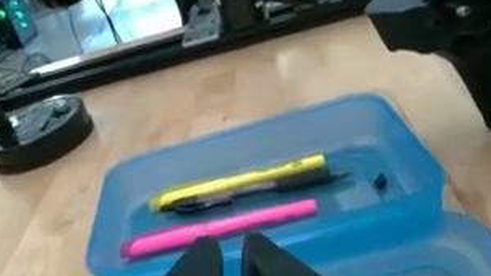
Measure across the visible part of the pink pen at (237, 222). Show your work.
Physical size ≈ 13.7 cm
Opposite edges: (122, 251), (316, 203)
Size in pixels = √((316 − 122)² + (251 − 203)²) = 200 px
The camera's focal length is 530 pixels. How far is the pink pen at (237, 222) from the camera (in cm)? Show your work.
Depth = focal length × physical size ÷ size in pixels = 530 × 13.7 ÷ 200 = 36.3 cm
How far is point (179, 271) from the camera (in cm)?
8.7
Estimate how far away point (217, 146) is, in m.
0.409
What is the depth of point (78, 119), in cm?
59.5
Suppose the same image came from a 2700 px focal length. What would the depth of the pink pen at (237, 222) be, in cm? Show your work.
Depth = focal length × physical size ÷ size in pixels = 2700 × 13.7 ÷ 200 = 184.9 cm
